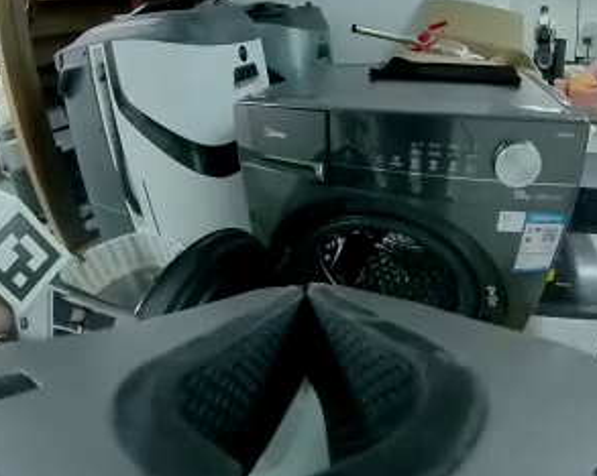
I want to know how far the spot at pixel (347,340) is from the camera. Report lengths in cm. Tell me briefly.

Measured from the camera, the spot at pixel (347,340) is 10.3 cm away.

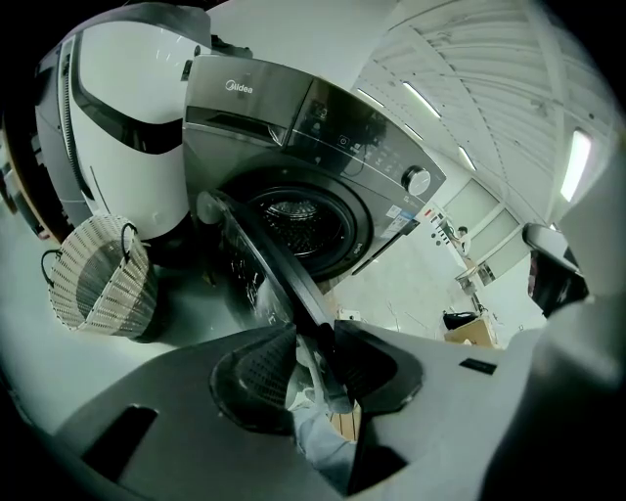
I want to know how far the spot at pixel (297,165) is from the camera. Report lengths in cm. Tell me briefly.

Measured from the camera, the spot at pixel (297,165) is 25.4 cm away.

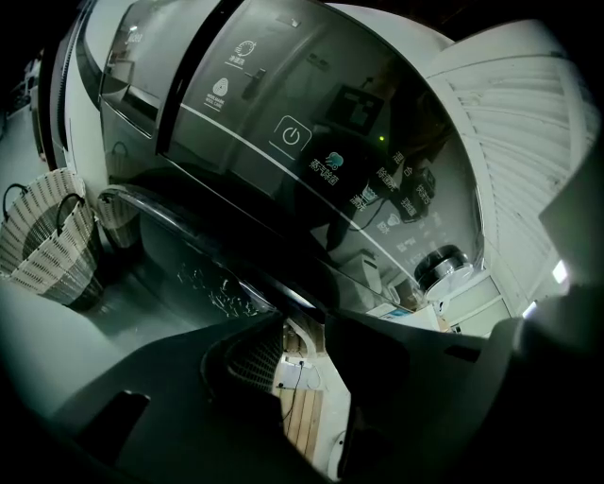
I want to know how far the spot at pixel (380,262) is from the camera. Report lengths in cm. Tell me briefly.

Measured from the camera, the spot at pixel (380,262) is 11.5 cm away.

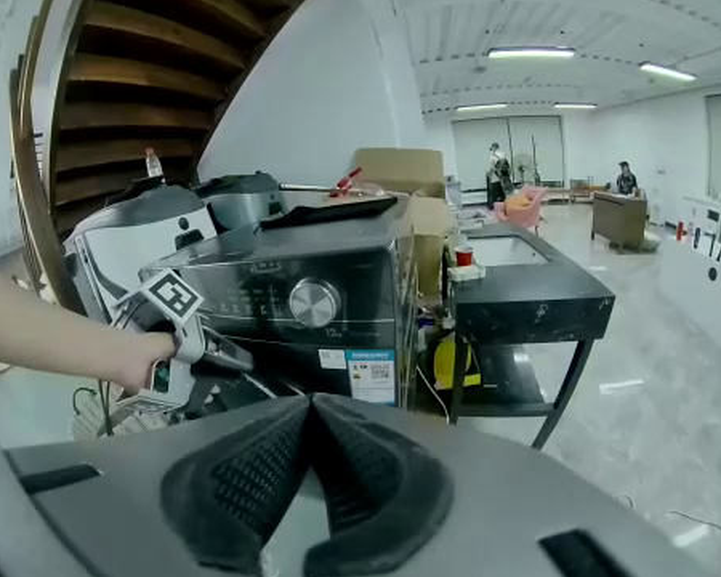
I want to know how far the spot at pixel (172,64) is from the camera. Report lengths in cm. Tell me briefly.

Measured from the camera, the spot at pixel (172,64) is 83.6 cm away.

